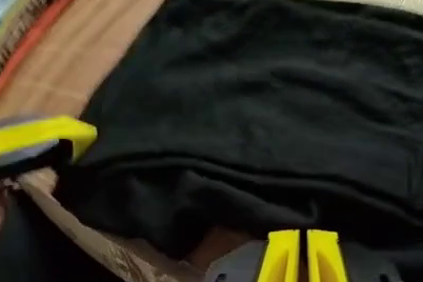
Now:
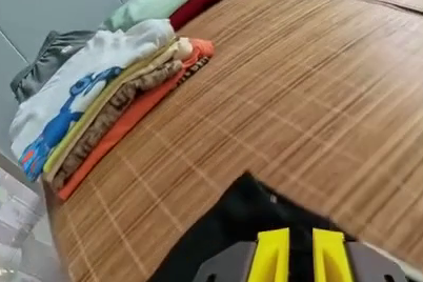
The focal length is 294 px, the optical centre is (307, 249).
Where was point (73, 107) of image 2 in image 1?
out of view
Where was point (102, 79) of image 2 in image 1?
out of view
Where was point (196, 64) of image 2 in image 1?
out of view
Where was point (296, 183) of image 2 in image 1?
out of view
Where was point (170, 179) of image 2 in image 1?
[95, 33]
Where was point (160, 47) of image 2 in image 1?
out of view
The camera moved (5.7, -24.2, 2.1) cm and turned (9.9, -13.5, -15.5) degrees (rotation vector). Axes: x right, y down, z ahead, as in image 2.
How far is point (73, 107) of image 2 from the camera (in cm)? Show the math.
Same point in image 1: out of view, so can't triangulate
Estimated depth ≈ 41.5 cm
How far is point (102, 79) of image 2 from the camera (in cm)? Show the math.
Same point in image 1: out of view, so can't triangulate
Estimated depth ≈ 41.6 cm
